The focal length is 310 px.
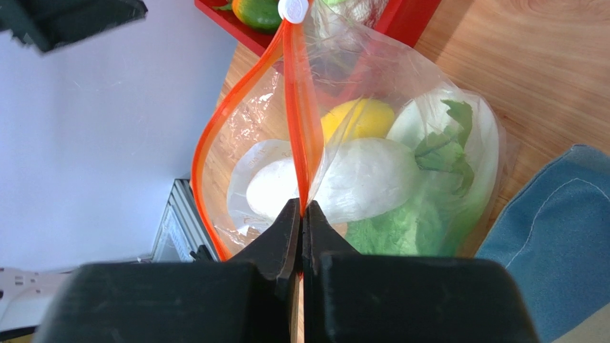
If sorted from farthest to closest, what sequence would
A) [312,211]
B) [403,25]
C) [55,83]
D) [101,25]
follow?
[55,83] > [403,25] > [101,25] > [312,211]

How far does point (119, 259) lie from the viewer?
2.810 feet

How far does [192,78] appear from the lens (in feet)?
2.09

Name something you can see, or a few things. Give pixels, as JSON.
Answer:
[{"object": "orange zipper", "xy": [299, 107]}]

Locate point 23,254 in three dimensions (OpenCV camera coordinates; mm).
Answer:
(-623, 188, 682)

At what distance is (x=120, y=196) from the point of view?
0.73 meters

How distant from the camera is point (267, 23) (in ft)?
1.49

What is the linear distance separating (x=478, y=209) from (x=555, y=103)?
0.11 m

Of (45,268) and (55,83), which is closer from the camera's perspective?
(55,83)

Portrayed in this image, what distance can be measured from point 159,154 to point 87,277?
751 millimetres

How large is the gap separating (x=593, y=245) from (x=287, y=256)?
0.607ft

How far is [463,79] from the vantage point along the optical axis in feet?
0.97

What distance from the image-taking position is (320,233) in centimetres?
9.8

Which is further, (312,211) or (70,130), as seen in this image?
(70,130)

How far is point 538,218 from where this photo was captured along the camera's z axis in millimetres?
190

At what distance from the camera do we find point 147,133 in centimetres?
66.6

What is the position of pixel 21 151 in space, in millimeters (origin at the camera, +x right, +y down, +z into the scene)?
(-507, -34, 551)

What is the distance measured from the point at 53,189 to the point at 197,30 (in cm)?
44.1
